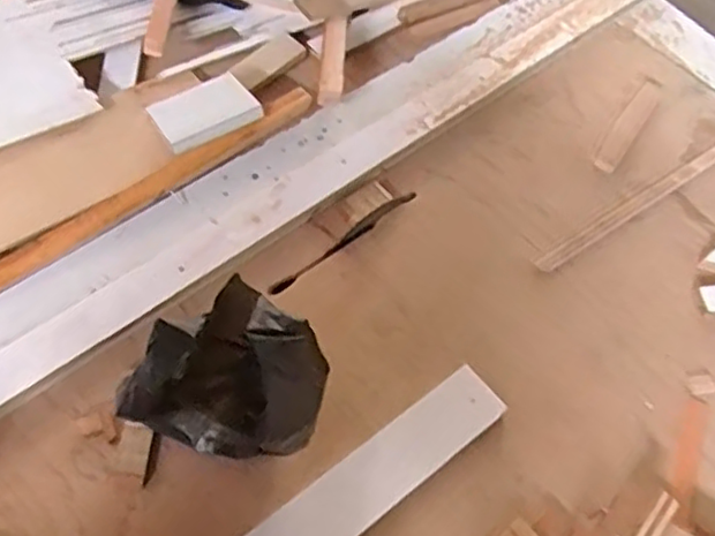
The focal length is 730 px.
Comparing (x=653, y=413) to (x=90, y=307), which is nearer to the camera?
(x=90, y=307)

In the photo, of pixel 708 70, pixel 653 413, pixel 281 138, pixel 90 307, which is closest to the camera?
pixel 90 307

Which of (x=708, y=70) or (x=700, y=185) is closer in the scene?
(x=700, y=185)

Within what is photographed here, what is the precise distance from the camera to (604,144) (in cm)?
105.9

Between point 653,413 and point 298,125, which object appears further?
point 298,125

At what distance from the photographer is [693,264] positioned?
3.159ft

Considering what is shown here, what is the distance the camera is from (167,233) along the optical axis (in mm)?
827

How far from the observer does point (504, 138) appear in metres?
1.05

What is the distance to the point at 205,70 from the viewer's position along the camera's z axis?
3.283ft

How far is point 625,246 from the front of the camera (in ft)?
3.18

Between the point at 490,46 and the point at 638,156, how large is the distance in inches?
10.07

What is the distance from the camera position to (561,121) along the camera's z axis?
3.521 feet

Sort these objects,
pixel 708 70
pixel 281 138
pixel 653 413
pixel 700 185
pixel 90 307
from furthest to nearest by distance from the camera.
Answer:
1. pixel 708 70
2. pixel 700 185
3. pixel 281 138
4. pixel 653 413
5. pixel 90 307

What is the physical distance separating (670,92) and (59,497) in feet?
3.22

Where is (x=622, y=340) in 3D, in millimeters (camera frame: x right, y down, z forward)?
(299, 82, 892)

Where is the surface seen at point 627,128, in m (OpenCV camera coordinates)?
(0.373, -0.196, 1.077)

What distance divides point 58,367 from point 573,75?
82.4 centimetres

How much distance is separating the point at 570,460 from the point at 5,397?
58.9cm

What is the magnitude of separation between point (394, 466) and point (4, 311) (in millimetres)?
447

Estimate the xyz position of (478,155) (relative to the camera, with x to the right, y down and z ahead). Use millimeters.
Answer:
(162, -155, 1028)

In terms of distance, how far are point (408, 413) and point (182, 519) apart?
0.26 m

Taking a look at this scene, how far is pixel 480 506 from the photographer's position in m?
0.77

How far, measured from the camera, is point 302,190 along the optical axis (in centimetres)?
90.2
